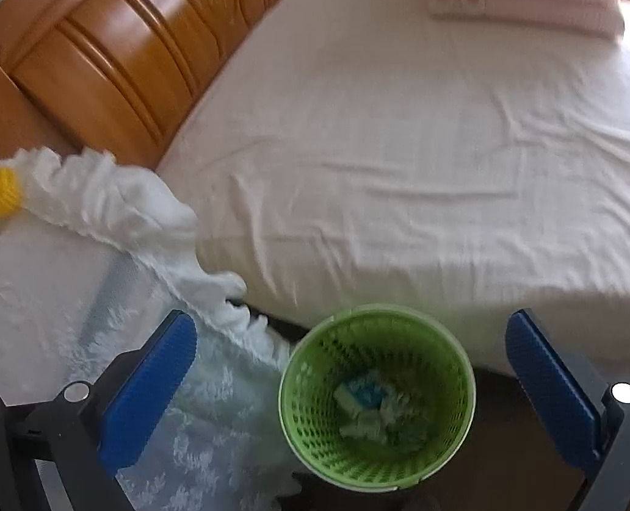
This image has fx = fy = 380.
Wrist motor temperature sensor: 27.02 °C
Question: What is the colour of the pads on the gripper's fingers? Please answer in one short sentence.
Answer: The pads on the gripper's fingers are blue.

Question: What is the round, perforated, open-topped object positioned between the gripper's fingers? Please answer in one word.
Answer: Basket

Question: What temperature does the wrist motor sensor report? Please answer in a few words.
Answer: 27.02 °C

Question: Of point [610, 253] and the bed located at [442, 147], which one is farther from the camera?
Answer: the bed located at [442, 147]

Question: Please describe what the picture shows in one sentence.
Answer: The picture shows a gripper positioned around a green perforated basket containing some litter, beside a bed with a pale sheet and a wooden headboard, with a frilled, patterned cloth to the left.

